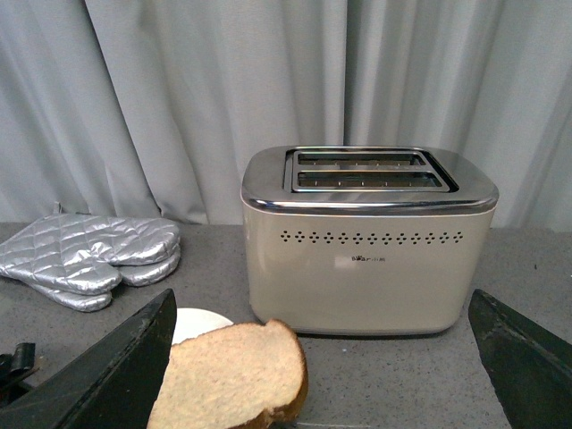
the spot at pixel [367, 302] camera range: 14.7in
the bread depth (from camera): 11.5in
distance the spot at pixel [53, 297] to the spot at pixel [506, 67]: 27.7in
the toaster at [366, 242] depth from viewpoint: 13.1in
